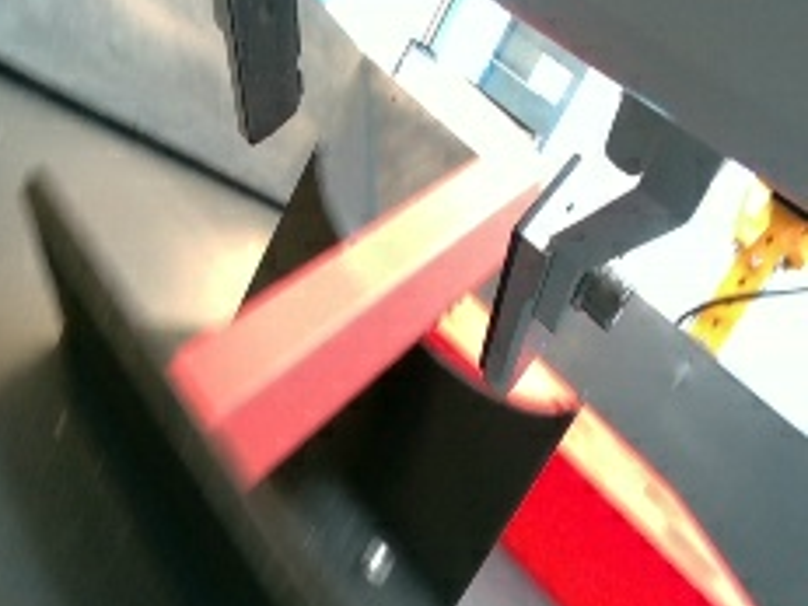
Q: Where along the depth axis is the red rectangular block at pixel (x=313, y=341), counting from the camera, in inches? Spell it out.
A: Five inches.
